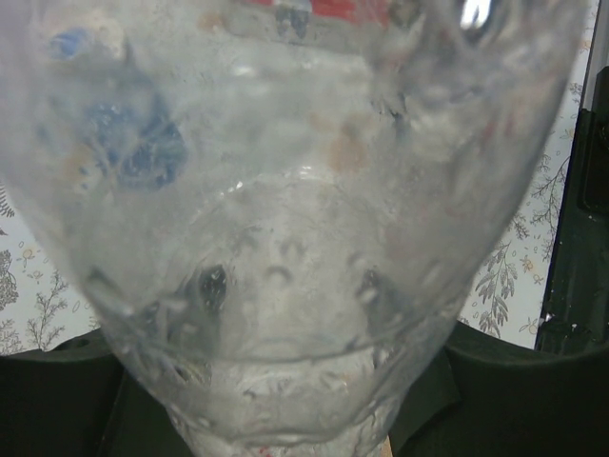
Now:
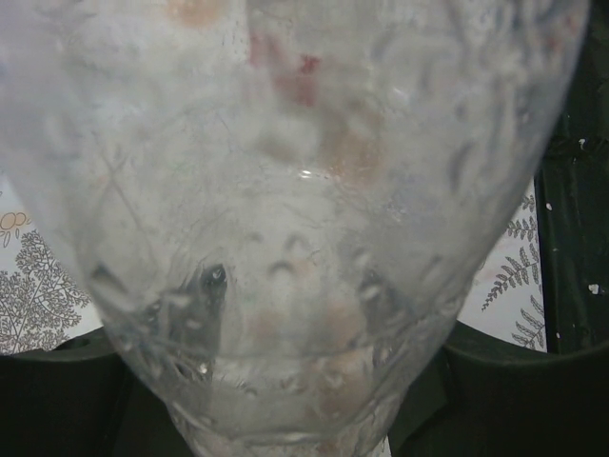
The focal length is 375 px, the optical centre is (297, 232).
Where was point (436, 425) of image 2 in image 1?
on the gripper
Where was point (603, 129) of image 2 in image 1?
[590, 323]
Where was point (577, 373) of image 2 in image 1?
on the gripper
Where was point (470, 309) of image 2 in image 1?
hidden
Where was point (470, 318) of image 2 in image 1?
hidden
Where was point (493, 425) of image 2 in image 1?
on the gripper
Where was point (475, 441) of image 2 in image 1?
on the gripper
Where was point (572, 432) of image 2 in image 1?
on the gripper
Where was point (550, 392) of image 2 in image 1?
on the gripper
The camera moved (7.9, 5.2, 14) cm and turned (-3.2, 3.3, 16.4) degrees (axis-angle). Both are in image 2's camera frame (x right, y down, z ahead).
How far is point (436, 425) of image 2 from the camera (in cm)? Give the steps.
Match in image 1: it moves with the camera, so can't triangulate
Estimated depth ≈ 7.6 cm
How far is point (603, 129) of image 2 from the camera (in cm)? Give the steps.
Match in image 1: (590, 323)
Lens distortion: small
Without the rotation = (590, 323) rotated by (3.2, -3.3, -16.4) degrees = (565, 219)
Disparity in y = 219 - 129 = 90 px
Pixels from centre = 219 - 232 = -13 px
Depth = (focal length × move down - pixels from centre × move ahead) / disparity = (375 × 5.2 - (-13) × 14) / 90 = (1950 - (-182)) / 90 = 2132 / 90 = 23.7 cm
